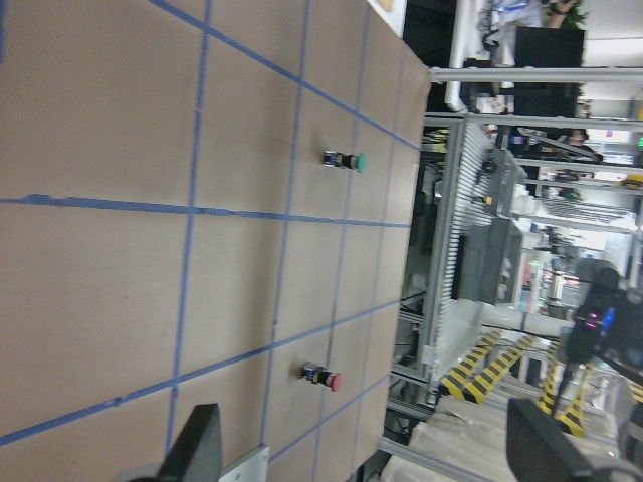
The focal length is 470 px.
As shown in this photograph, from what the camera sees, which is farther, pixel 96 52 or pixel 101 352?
pixel 101 352

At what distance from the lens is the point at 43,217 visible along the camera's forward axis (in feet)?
1.51

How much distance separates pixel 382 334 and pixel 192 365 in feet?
2.71

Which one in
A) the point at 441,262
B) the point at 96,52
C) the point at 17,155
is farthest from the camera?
the point at 441,262

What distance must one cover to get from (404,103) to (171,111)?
2.744 ft

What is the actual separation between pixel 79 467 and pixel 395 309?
3.559 ft

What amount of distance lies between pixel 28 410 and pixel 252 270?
0.38 metres

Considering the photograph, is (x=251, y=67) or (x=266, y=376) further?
(x=266, y=376)

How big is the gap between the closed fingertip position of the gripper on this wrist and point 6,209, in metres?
0.42

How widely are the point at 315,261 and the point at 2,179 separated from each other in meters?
0.62

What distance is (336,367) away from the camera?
3.787 feet

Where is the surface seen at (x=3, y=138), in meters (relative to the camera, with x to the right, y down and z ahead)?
(-0.288, -0.094, 0.416)

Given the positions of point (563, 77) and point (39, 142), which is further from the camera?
point (563, 77)

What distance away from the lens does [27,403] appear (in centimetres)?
47.5

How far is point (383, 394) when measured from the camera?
4.981 ft

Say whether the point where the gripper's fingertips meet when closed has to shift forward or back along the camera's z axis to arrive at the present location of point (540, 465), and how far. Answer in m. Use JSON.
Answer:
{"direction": "back", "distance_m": 0.037}

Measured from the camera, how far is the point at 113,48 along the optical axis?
49.7 cm

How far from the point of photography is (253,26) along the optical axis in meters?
0.69

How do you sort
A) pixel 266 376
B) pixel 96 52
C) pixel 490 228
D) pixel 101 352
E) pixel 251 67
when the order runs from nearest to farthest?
pixel 96 52 < pixel 101 352 < pixel 251 67 < pixel 266 376 < pixel 490 228

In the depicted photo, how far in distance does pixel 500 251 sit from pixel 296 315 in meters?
1.52

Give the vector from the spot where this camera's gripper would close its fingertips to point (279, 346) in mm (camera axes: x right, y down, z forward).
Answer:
(-99, 144, 741)

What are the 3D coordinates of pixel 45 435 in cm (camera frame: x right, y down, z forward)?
(-29.9, 20.7, 49.8)

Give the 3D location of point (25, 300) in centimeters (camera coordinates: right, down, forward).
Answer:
(-29.4, 5.7, 45.7)

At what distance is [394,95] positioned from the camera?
1210 millimetres

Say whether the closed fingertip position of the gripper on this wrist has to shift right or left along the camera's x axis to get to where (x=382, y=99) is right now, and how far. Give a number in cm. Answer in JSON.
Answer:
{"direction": "right", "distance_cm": 12.9}

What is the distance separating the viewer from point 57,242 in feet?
1.56

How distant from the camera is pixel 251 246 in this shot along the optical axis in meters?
0.77
